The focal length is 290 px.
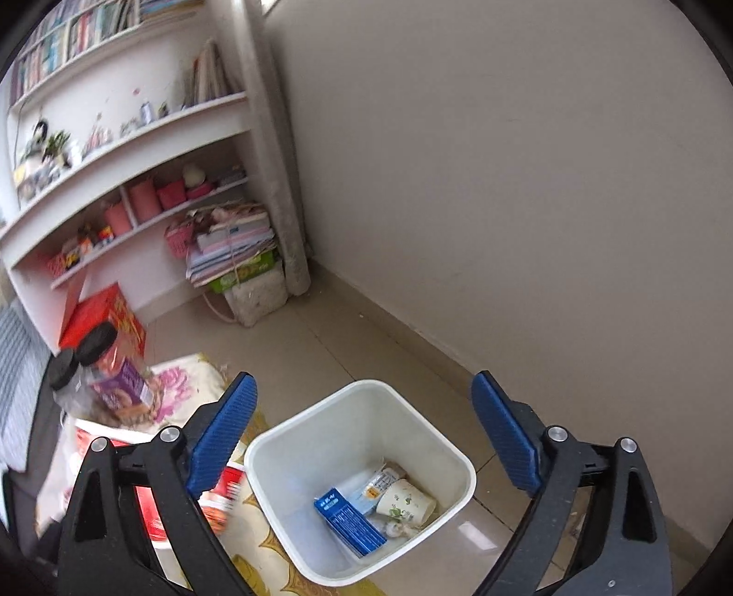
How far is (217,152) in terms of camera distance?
932 mm

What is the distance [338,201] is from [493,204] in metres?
0.48

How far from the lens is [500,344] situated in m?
0.48

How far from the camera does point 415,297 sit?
0.65m

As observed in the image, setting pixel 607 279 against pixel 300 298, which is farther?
pixel 300 298

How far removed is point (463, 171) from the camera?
39.2 centimetres

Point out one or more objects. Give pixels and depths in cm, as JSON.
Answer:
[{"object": "red cup", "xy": [229, 490], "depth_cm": 26.5}, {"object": "blue box", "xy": [347, 520], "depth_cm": 39.0}, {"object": "bin", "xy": [459, 455], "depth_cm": 27.4}]

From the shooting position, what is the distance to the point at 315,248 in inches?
40.86

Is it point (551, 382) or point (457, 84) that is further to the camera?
point (551, 382)

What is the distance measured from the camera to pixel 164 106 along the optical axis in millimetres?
688

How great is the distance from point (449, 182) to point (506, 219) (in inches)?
4.58

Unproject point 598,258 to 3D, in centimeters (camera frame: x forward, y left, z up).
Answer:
(26.5, -28.7, 5.0)

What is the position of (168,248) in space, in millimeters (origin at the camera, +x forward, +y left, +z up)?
(1026, 874, 219)

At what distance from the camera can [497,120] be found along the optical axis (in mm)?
298

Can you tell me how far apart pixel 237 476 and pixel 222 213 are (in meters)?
0.76

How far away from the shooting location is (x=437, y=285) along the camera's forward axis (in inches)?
22.34

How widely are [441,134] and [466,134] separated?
0.05m

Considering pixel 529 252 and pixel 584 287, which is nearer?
pixel 584 287
